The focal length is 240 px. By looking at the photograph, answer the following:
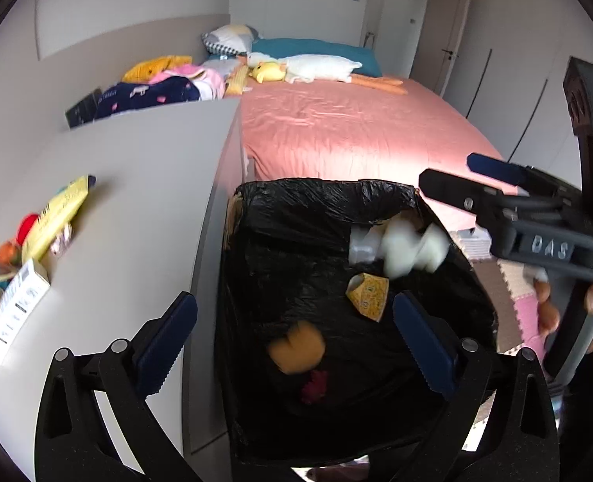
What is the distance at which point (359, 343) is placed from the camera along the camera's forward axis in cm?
40.8

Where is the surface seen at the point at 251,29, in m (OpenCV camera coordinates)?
(-0.377, -1.764, 1.412)

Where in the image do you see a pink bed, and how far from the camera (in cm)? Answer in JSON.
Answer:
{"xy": [354, 139], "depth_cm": 86.1}

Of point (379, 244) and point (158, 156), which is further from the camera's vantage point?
point (379, 244)

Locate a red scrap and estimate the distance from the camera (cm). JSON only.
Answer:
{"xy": [315, 386], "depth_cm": 35.6}

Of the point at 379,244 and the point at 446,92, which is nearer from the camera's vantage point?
the point at 379,244

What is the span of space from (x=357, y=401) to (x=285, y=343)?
0.173 m

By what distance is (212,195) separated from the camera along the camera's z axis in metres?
0.233

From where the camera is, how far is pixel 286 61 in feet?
4.039

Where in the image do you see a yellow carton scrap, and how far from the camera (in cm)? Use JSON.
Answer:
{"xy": [368, 298], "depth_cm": 46.0}

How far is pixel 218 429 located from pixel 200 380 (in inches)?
2.87

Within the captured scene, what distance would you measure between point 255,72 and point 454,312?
59.85 inches

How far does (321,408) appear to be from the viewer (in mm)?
340

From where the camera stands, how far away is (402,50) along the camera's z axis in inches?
108.43

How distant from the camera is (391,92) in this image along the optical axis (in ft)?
4.272

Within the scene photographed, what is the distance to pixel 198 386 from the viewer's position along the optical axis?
0.148 metres

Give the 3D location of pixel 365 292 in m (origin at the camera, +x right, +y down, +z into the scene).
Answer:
(0.138, 0.103, 0.465)

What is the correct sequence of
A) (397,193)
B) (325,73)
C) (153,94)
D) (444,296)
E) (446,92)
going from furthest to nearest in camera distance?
(446,92) > (325,73) > (153,94) > (397,193) > (444,296)

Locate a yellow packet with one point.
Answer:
[59, 214]

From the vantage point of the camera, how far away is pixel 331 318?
1.449 feet

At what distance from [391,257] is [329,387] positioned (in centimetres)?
27.7

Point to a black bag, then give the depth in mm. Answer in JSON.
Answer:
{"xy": [319, 202], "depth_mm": 385}

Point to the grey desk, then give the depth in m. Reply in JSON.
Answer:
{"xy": [139, 202], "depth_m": 0.209}
